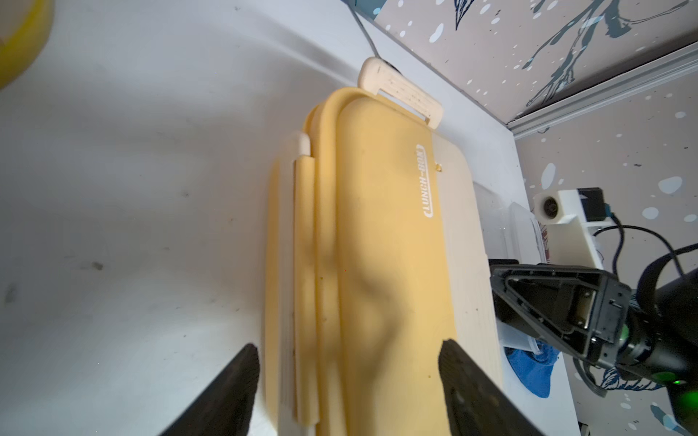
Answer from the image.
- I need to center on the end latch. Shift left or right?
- Right, that's it.
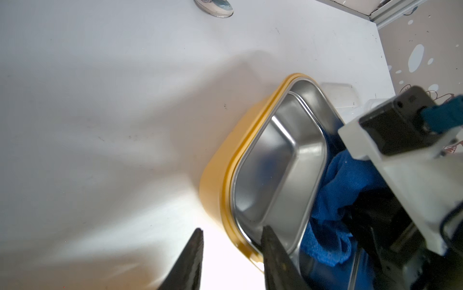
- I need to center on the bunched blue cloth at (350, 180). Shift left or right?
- Right, that's it.
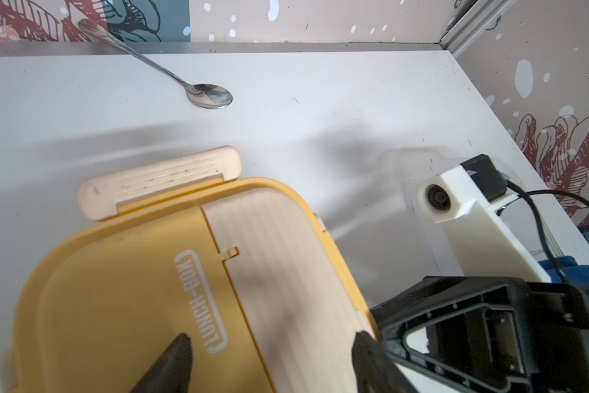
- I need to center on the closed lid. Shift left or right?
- Left, that's it.
